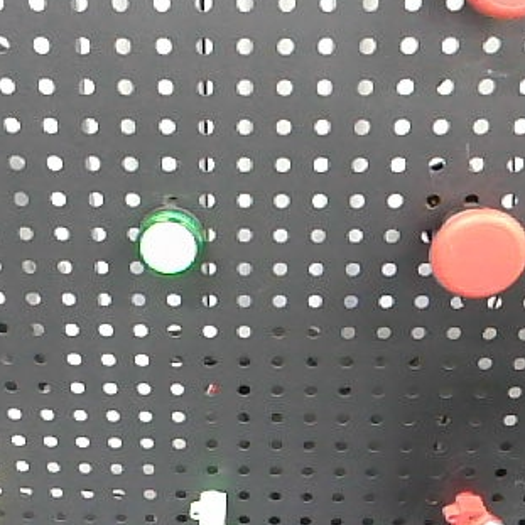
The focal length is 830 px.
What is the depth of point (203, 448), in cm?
40.8
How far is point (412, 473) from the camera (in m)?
0.411
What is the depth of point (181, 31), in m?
0.321
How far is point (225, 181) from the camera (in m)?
0.348
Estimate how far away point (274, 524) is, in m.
0.427
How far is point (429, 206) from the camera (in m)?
0.350
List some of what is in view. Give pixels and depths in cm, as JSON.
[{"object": "green illuminated push button", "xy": [171, 242], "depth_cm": 34.6}]
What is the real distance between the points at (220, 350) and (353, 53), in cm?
14.4
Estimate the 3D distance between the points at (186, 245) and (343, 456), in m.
0.136
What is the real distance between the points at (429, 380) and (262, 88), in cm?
15.5
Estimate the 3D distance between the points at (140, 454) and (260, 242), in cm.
12.7
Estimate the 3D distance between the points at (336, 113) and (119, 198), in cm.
9.7
